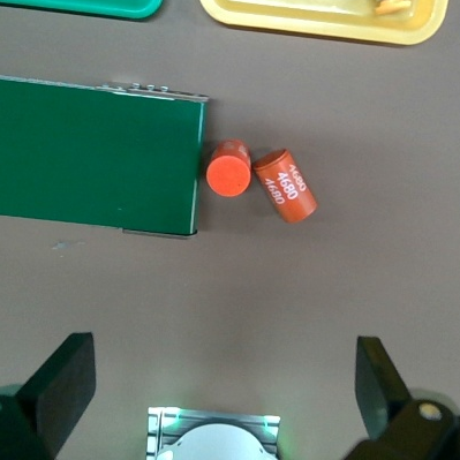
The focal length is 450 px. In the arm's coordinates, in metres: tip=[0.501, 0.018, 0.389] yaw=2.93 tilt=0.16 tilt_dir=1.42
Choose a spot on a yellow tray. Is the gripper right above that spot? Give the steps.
Yellow tray: at (329, 1)
Going straight down, the gripper lands at: (242, 157)
Gap right in the picture ~ 0.098 m
Gap up in the picture ~ 0.162 m
Picture right, in the arm's axes = (cos(yaw), sin(yaw)) = (cos(2.93), sin(2.93)) = (-0.978, 0.210)
Picture up, in the arm's axes = (-sin(yaw), cos(yaw)) = (-0.210, -0.978)
Move = gap right * picture right + gap up * picture up = 0.098 * (-0.978, 0.210) + 0.162 * (-0.210, -0.978) = (-0.130, -0.138) m
Goal = tip + move = (0.501, 0.018) + (-0.130, -0.138) = (0.371, -0.120) m
Length of the move = sqrt((-0.130)**2 + (-0.138)**2) = 0.190 m
Lined up (within 0.02 m)? 0.190 >= 0.02, so no
